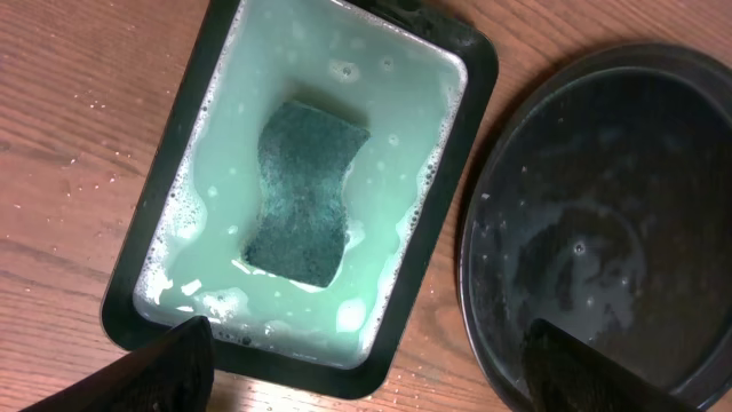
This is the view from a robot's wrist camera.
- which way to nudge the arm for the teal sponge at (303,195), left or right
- Left.
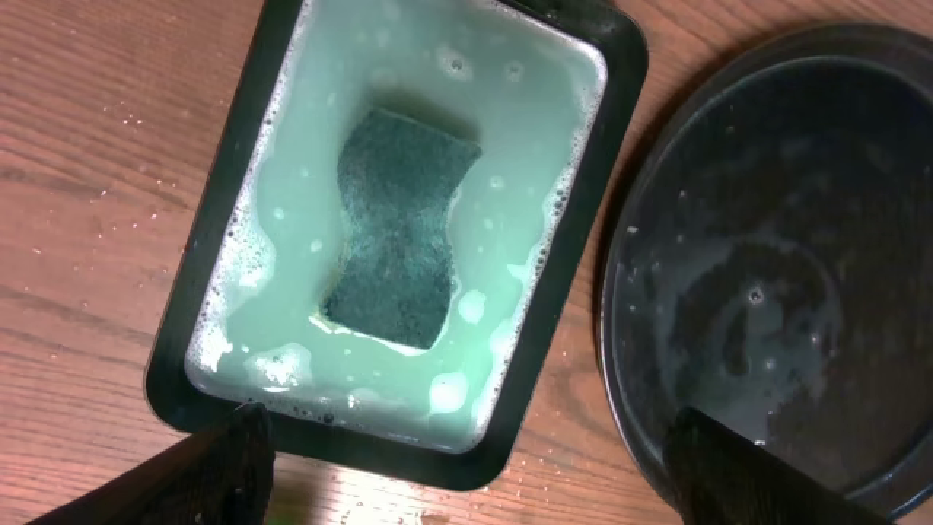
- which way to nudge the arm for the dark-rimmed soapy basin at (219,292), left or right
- Left.
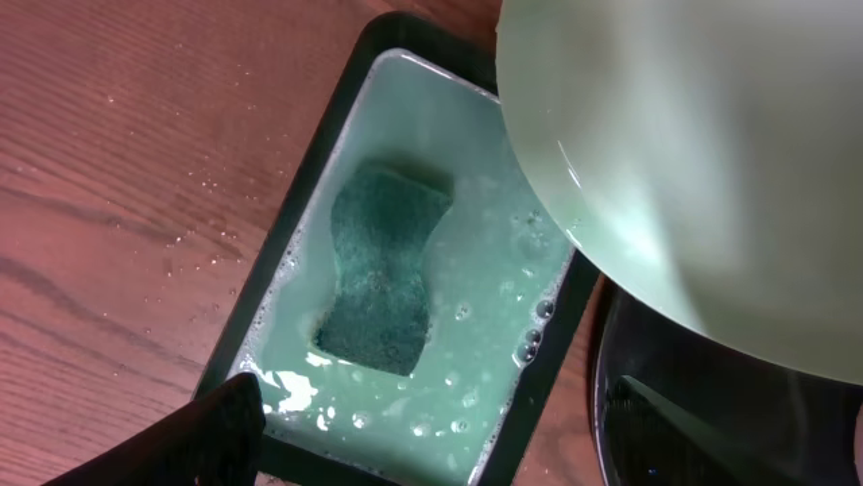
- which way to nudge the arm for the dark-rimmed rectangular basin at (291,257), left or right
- Left.
